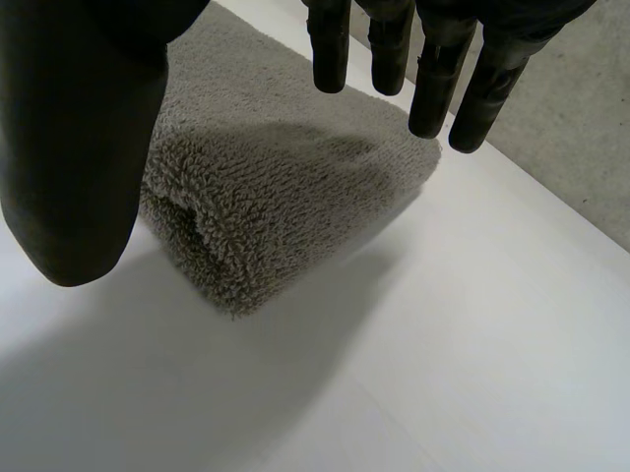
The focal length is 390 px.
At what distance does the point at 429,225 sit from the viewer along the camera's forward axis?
253 millimetres

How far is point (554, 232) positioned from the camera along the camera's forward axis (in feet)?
1.331

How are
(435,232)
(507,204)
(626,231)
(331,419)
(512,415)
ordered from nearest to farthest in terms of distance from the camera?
(331,419) < (512,415) < (435,232) < (507,204) < (626,231)

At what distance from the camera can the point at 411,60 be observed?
61.7 centimetres

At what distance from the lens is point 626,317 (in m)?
0.324

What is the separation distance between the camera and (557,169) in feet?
1.822

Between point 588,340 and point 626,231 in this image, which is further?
point 626,231

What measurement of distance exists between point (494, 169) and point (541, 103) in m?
0.156

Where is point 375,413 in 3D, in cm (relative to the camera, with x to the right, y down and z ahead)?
(2.4, 6.7, 14.3)

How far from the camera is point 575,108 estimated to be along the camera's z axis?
1.715ft

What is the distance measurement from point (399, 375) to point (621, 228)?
549 mm

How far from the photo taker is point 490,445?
6.14 inches

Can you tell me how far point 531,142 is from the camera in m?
0.563

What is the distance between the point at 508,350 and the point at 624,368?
0.388 ft

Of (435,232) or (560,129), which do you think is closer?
(435,232)

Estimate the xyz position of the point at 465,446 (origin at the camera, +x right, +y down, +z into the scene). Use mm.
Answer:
(60, 84, 151)

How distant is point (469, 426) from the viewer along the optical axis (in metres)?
0.158

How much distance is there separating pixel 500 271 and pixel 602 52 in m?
0.426

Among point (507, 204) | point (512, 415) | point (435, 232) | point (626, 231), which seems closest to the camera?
point (512, 415)

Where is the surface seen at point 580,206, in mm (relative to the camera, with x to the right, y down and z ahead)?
(387, -37, 553)

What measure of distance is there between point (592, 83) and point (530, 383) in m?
0.490

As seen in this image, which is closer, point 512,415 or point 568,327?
point 512,415

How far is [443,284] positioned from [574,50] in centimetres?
48.0
